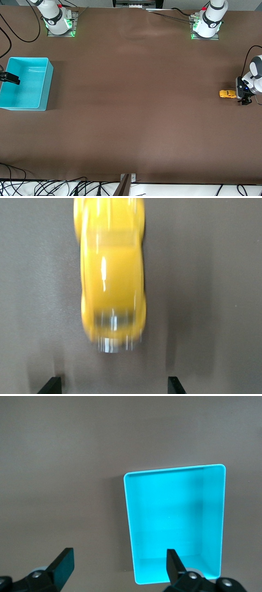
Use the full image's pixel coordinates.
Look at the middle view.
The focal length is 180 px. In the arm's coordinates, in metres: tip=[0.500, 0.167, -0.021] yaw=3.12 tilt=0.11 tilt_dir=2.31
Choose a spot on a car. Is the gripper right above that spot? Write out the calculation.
Car: pixel (111, 277)
Where the gripper would land: (115, 379)
Offset right in the image ≈ 0.000 m
Offset up in the image ≈ 0.091 m
Image right, in the arm's axes = (cos(yaw), sin(yaw)) = (cos(3.12), sin(3.12)) = (-1.000, 0.022)
Image up, in the arm's axes = (-sin(yaw), cos(yaw)) = (-0.022, -1.000)
Move = offset right × image right + offset up × image up = 0.000 × (-1.000, 0.022) + 0.091 × (-0.022, -1.000) = (-0.002, -0.091) m
Target = tip + move = (0.500, 0.167) + (-0.002, -0.091) = (0.498, 0.076) m
Length of the move = √((-0.002)² + (-0.091)²) = 0.091 m
Lined up (within 0.02 m)? 0.091 ≥ 0.02, so no
